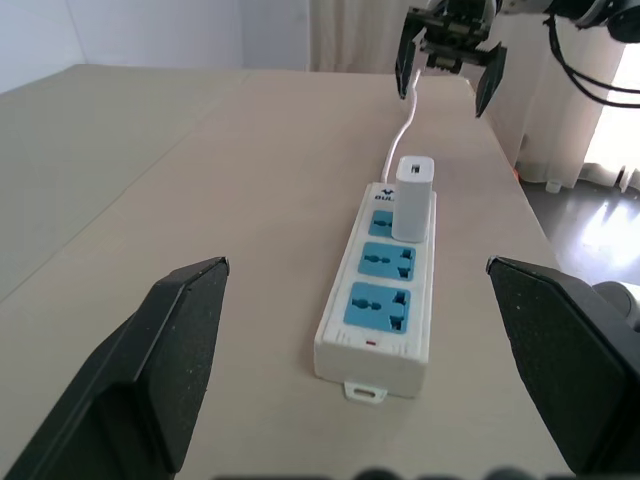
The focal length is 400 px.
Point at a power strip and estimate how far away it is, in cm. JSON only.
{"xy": [372, 335], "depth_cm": 20.2}
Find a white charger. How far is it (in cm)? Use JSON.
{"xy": [414, 175], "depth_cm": 25.8}
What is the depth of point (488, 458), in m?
0.188
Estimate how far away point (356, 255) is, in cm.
25.3
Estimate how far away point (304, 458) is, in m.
0.190
